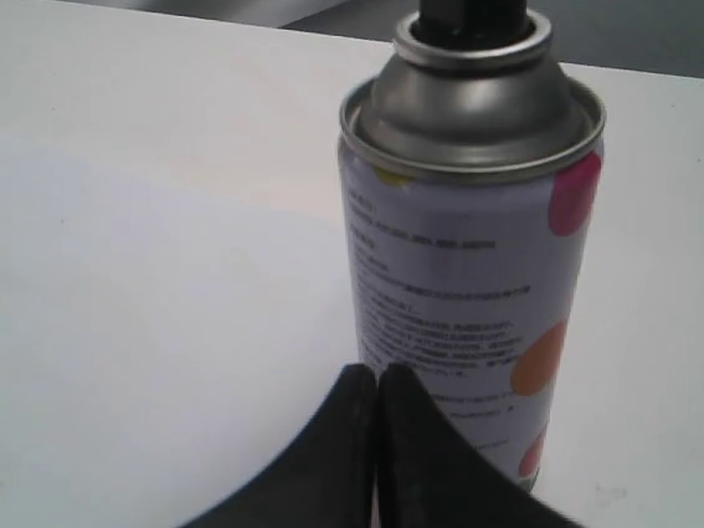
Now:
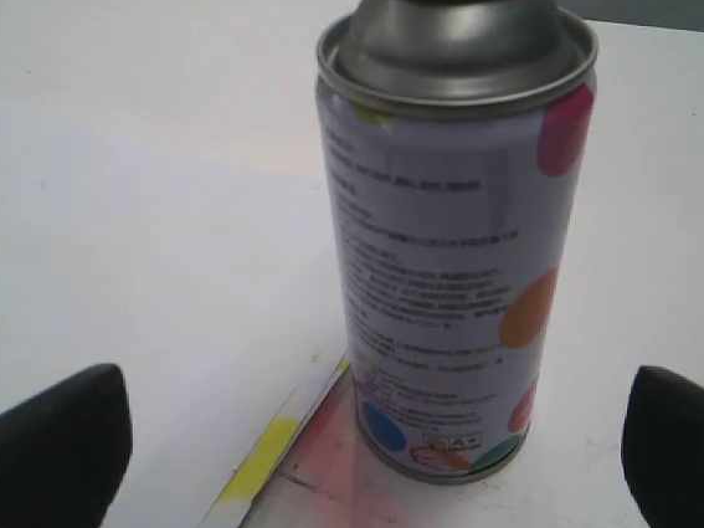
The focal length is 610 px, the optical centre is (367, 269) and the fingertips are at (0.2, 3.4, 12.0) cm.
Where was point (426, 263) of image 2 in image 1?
[441, 315]
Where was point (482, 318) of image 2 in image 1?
[494, 367]
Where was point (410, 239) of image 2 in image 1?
[426, 292]
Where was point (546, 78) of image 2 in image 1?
[557, 147]
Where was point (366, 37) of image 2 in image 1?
[387, 106]
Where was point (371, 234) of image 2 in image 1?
[388, 285]
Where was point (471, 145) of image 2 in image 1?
[485, 208]
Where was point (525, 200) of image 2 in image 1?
[537, 258]
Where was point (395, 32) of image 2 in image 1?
[414, 102]
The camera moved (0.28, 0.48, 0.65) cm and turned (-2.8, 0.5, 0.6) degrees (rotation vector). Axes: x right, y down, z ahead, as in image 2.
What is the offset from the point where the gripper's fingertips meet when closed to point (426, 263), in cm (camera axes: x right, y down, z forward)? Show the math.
In image 1: (441, 315)
Lens distortion: small
Corrected for the turn = (441, 315) rotated by (2.8, -0.5, -0.6) degrees = (436, 284)
Disparity in y = 284 - 263 = 21 px
Pixels from centre = 284 - 269 = 15 px
Depth = (focal length * move down - pixels from centre * move ahead) / disparity = (610 * 0.48 - 15 * 0.65) / 21 = (292.8 - 9.75) / 21 = 283.05 / 21 = 13.5 cm
Right of the camera = (x - centre x) * depth / focal length = (426 - 367) * 13.5 / 610 = 1.3 cm
Down from the camera = (y - centre y) * depth / focal length = (263 - 269) * 13.5 / 610 = -0.1 cm
Offset = (right, down, depth) - fingertips = (1.3, -0.1, 13.5) - (0.2, 3.4, 12.0) = (1.1, -3.5, 1.5) cm
Between the fingers? no
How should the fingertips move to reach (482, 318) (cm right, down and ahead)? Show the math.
In image 1: (494, 367)
Lens distortion: small
Corrected for the turn = (494, 367) rotated by (2.8, -0.5, -0.6) degrees = (488, 335)
Disparity in y = 335 - 318 = 17 px
Pixels from centre = 335 - 269 = 66 px
Depth = (focal length * move down - pixels from centre * move ahead) / disparity = (610 * 0.48 - 66 * 0.65) / 17 = (292.8 - 42.9) / 17 = 249.9 / 17 = 14.7 cm
Right of the camera = (x - centre x) * depth / focal length = (482 - 367) * 14.7 / 610 = 2.8 cm
Down from the camera = (y - centre y) * depth / focal length = (318 - 269) * 14.7 / 610 = 1.2 cm
Offset = (right, down, depth) - fingertips = (2.8, 1.2, 14.7) - (0.2, 3.4, 12.0) = (2.6, -2.2, 2.7) cm
Between the fingers? no
